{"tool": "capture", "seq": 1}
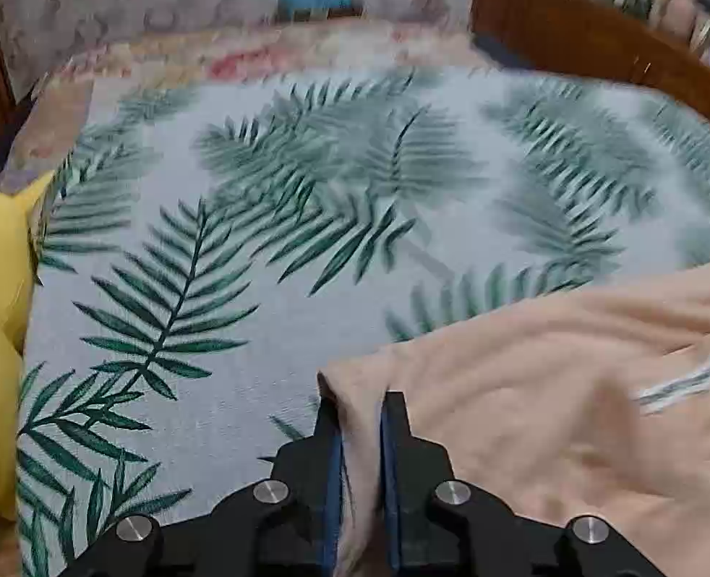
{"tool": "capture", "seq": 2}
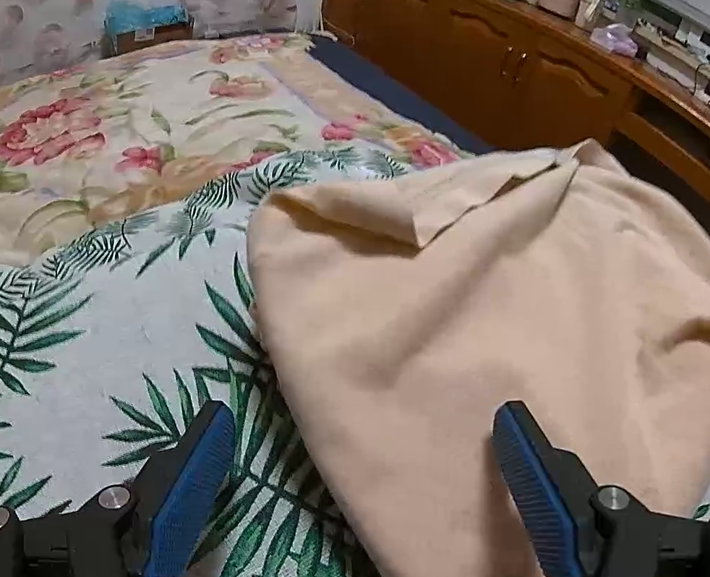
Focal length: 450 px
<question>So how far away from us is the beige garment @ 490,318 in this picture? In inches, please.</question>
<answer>5.5 inches</answer>
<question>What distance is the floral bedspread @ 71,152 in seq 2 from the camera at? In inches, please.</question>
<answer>26.3 inches</answer>
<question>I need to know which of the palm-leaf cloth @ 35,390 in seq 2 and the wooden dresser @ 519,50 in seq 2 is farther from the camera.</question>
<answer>the wooden dresser</answer>
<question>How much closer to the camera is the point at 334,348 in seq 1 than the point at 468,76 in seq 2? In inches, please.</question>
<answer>49.4 inches</answer>
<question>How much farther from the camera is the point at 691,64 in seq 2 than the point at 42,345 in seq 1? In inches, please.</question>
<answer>35.8 inches</answer>
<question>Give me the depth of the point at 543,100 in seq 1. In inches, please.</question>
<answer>13.6 inches</answer>
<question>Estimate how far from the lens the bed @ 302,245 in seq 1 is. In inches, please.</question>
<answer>7.9 inches</answer>
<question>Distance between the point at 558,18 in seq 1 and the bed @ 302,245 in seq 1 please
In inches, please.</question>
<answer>77.7 inches</answer>
